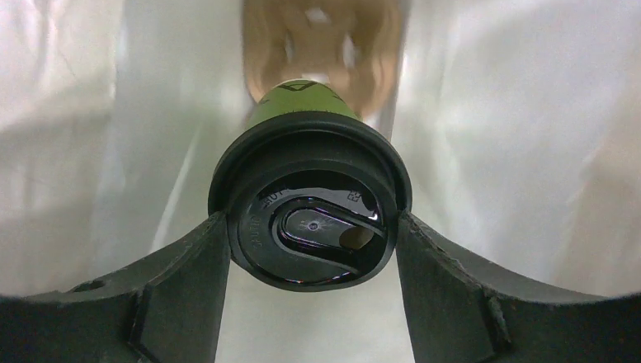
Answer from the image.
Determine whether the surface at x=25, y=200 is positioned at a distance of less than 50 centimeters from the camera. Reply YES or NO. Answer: YES
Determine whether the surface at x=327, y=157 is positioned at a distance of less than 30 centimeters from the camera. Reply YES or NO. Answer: YES
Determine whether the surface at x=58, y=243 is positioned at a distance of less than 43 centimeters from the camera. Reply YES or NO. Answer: YES
